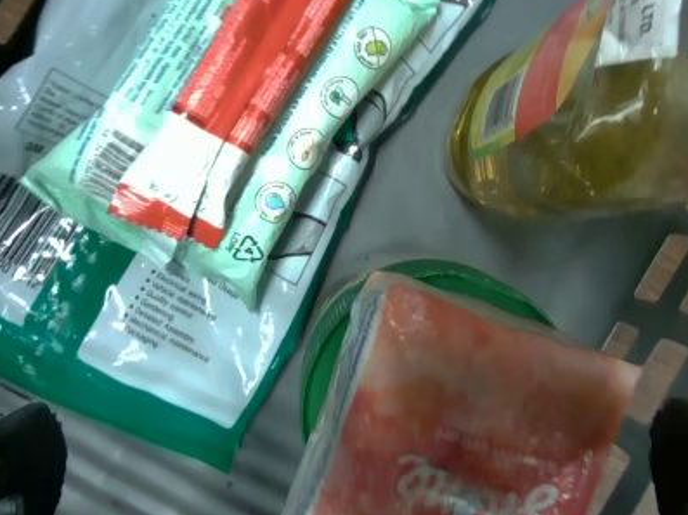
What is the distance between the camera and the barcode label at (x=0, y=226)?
17.9 centimetres

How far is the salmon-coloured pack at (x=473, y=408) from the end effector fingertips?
2.3 centimetres

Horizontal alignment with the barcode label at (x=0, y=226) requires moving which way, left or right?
left

